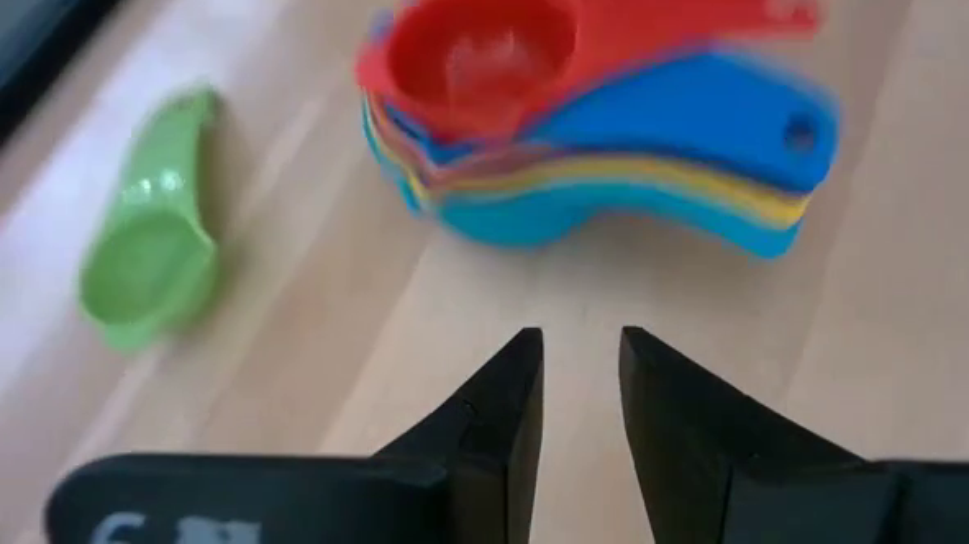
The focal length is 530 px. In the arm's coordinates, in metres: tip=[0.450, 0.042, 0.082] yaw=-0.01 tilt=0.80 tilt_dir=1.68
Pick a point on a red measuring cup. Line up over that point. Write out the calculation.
Red measuring cup: at (512, 38)
Going straight down, the gripper lands at: (590, 412)
Gap right in the image ≈ -0.018 m
Gap up in the image ≈ 0.115 m
Image right, in the arm's axes = (cos(yaw), sin(yaw)) = (cos(-0.01), sin(-0.01)) = (1.000, -0.010)
Image up, in the arm's axes = (-sin(yaw), cos(yaw)) = (0.010, 1.000)
Move = gap right × image right + gap up × image up = -0.018 × (1.000, -0.010) + 0.115 × (0.010, 1.000) = (-0.017, 0.115) m
New position = tip + move = (0.450, 0.042) + (-0.017, 0.115) = (0.433, 0.157) m
Distance to move = √((-0.017)² + 0.115²) = 0.116 m
Lined up before moving (within 0.02 m)? 0.116 ≥ 0.02, so no
